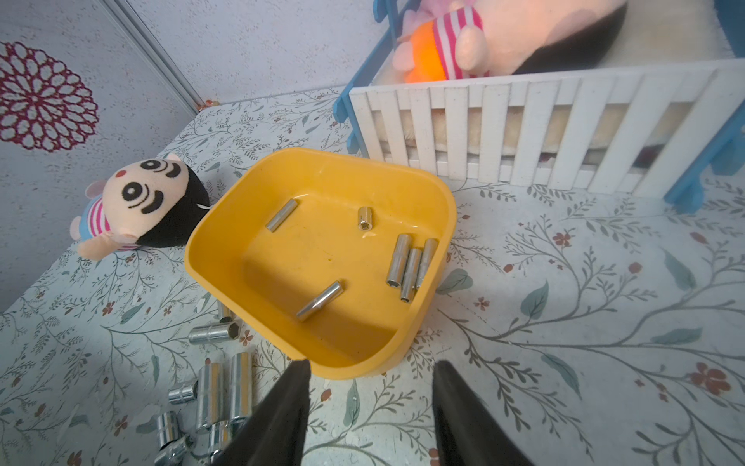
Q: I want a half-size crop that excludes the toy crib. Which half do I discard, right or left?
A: right
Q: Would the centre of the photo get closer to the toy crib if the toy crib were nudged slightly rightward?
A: no
